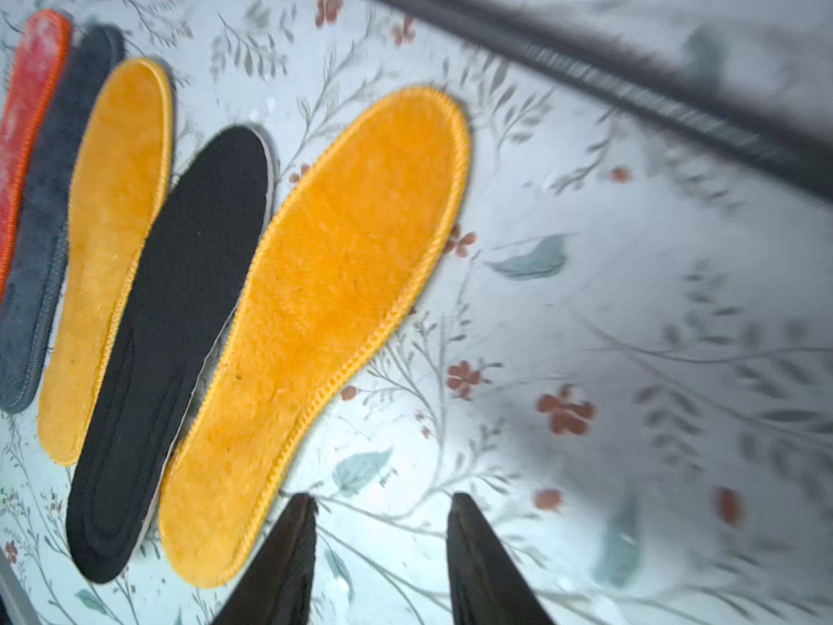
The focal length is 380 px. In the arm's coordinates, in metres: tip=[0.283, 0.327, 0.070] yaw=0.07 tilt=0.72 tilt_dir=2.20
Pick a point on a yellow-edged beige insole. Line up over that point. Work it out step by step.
Yellow-edged beige insole: at (356, 235)
Spot straight below the gripper: (444, 459)
Error right in the picture ≈ -0.035 m
Error up in the picture ≈ 0.086 m
Picture right, in the arm's axes = (cos(yaw), sin(yaw)) = (cos(0.07), sin(0.07)) = (0.998, 0.070)
Picture up, in the arm's axes = (-sin(yaw), cos(yaw)) = (-0.070, 0.998)
Move = error right × picture right + error up × picture up = -0.035 × (0.998, 0.070) + 0.086 × (-0.070, 0.998) = (-0.041, 0.083) m
New position = tip + move = (0.283, 0.327) + (-0.041, 0.083) = (0.242, 0.410) m
Length of the move = √((-0.041)² + 0.083²) = 0.093 m
Lined up before moving (within 0.02 m)? 0.093 ≥ 0.02, so no
